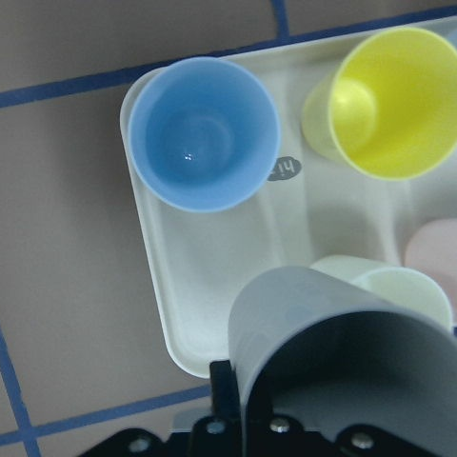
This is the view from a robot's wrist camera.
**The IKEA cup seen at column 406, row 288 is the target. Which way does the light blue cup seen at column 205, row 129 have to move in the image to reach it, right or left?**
Right

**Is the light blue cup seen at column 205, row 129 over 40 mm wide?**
Yes

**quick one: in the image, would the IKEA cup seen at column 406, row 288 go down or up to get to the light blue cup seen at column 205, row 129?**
Up

